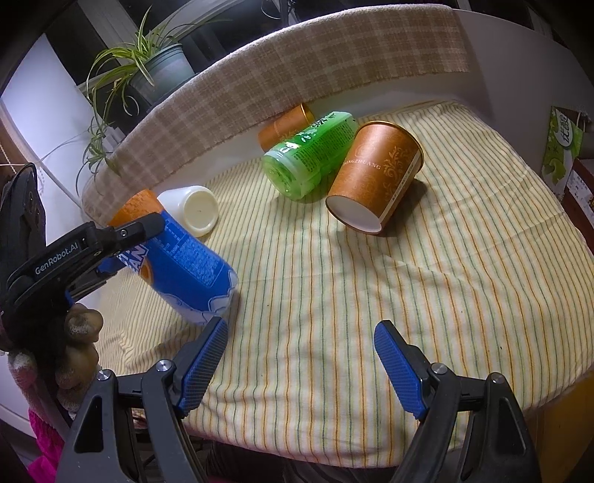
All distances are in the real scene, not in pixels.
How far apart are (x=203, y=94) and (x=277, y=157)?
211 mm

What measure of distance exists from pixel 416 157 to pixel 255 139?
0.282m

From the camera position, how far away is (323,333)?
165mm

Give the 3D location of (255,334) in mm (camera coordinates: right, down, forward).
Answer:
(-37, 67, 188)

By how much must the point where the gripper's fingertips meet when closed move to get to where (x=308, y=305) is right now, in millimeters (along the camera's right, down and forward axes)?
(7, 2, 54)

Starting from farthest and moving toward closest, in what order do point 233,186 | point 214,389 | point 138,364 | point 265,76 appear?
point 233,186, point 265,76, point 138,364, point 214,389

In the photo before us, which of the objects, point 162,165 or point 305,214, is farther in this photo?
point 162,165

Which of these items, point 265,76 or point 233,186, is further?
point 233,186

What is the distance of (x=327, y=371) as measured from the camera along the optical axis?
14.8 cm

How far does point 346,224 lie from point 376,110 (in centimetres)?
24.7

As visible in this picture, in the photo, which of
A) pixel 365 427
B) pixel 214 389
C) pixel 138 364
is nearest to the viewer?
pixel 365 427

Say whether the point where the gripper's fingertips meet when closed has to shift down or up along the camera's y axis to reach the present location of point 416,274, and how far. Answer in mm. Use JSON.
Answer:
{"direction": "up", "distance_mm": 24}

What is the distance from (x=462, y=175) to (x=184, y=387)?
10.81 inches

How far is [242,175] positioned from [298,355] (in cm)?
31.2

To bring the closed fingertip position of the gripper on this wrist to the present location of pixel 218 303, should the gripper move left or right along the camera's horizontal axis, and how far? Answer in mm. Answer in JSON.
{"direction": "left", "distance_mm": 70}

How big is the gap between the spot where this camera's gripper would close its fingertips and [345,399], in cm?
6.6

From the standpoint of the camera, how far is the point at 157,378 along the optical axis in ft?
0.200

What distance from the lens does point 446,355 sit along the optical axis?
118 mm

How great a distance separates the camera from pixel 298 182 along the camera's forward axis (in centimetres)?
22.5

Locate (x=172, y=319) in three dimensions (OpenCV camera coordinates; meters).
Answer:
(-0.156, 0.076, 0.245)

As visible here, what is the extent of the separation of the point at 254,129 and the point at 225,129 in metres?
0.052

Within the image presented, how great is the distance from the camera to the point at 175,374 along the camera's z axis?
6.7cm

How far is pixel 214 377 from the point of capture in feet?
0.590

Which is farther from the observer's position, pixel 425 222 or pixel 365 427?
pixel 425 222

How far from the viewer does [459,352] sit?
4.48 inches

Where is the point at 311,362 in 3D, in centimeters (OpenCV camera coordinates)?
(1.0, 7.6, 15.6)

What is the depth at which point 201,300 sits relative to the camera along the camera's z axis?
17.6 cm
